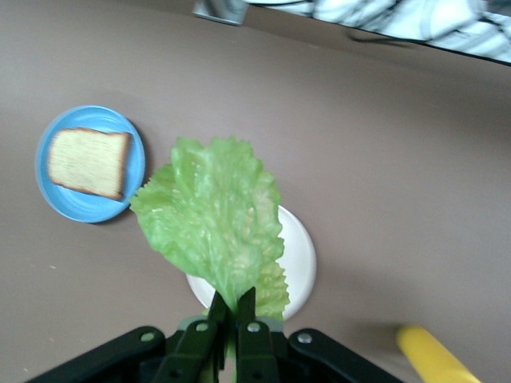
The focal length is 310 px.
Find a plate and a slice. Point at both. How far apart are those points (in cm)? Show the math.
Plate: pixel (78, 207), depth ≈ 52.5 cm
Slice: pixel (88, 157), depth ≈ 51.3 cm
Difference in the image plane ≈ 8.6 cm
Depth difference = 52.5 − 51.3 = 1.2 cm
Total distance = √(difference in the image plane² + depth difference²) = √(8.6² + 1.2²) = 8.7 cm
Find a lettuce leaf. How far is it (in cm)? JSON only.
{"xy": [206, 207], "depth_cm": 14.5}
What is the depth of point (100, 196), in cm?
52.5
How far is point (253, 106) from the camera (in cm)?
50.4
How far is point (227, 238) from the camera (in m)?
0.143
